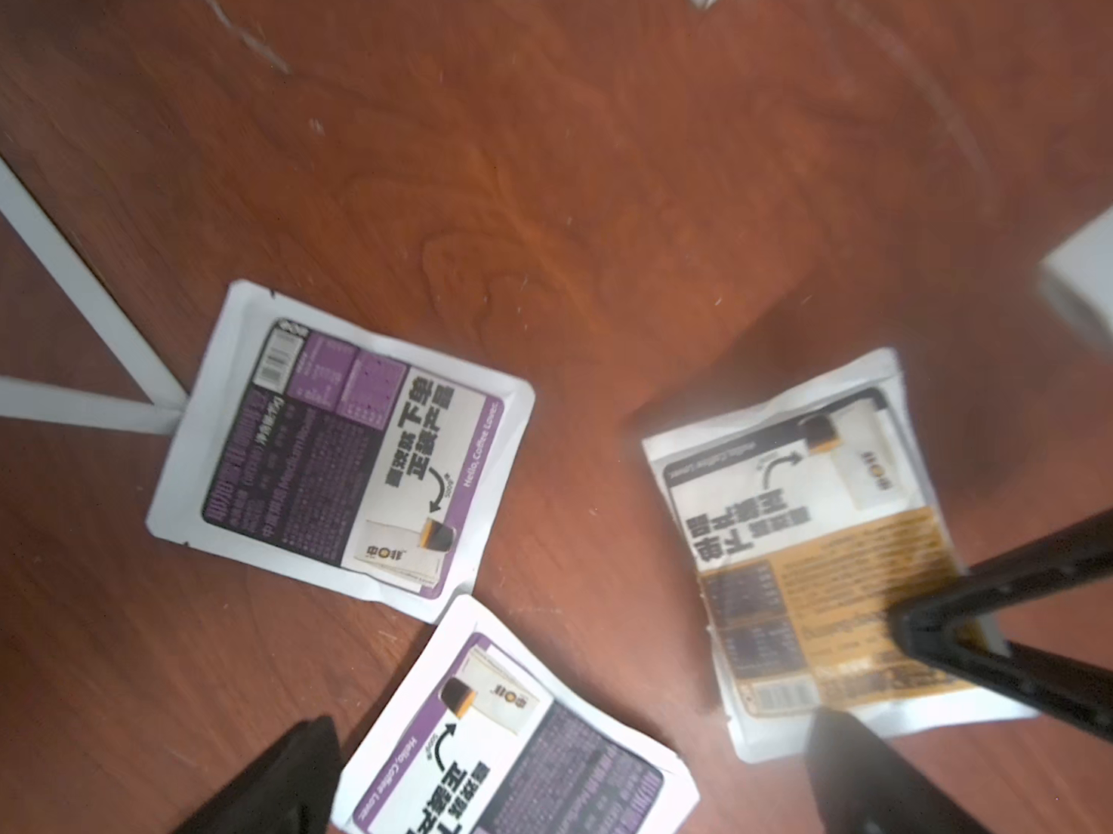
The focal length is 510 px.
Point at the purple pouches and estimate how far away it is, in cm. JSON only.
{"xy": [344, 443], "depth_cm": 20.1}
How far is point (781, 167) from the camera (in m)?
0.231
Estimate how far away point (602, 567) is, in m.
0.214
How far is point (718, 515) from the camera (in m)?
0.183
